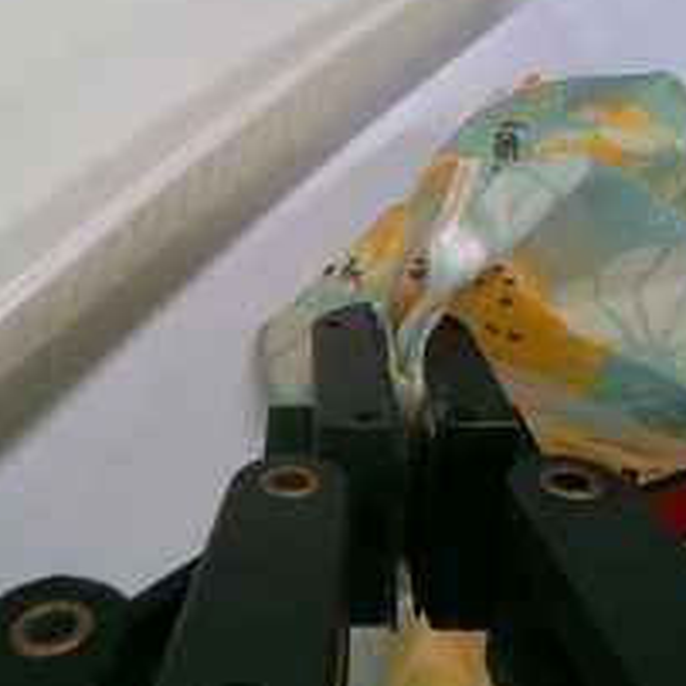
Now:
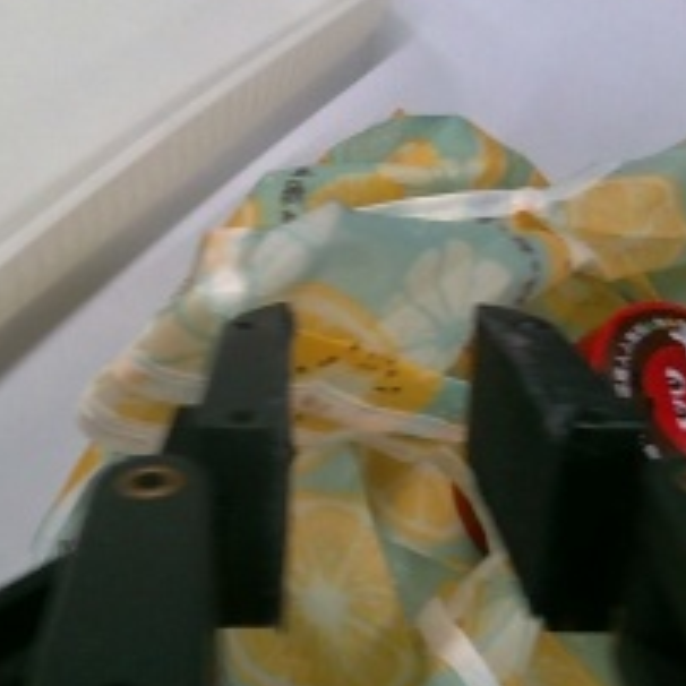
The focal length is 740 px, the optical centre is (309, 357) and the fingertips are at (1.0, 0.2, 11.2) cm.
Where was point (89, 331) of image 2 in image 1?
[187, 327]
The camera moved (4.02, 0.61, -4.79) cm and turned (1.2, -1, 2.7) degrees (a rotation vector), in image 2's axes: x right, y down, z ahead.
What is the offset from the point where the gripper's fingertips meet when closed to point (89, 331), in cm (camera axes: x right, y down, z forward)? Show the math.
In image 1: (187, 327)
Lens distortion: small
With the camera's turn undone = (187, 327) rotated by (-1.2, 1, -2.7) degrees = (199, 348)
Parallax in x = 199 − 89 = 110 px
Pixels from centre = 199 − 309 = -110 px
Depth = (focal length × move right − pixels from centre × move ahead) / parallax = (740 × 4.02 − (-110) × (-4.79)) / 110 = (2974.8 − 526.9) / 110 = 2447.9 / 110 = 22.3 cm
Right of the camera = (x − centre x) × depth / focal length = (89 − 309) × 22.3 / 740 = -6.6 cm
Down from the camera = (y − centre y) × depth / focal length = (331 − 357) × 22.3 / 740 = -0.8 cm
From the fingertips = (right, down, depth) − fingertips = (-6.6, -0.8, 22.3) − (1.0, 0.2, 11.2) = (-7.6, -1.0, 11.1) cm
Between the fingers? no
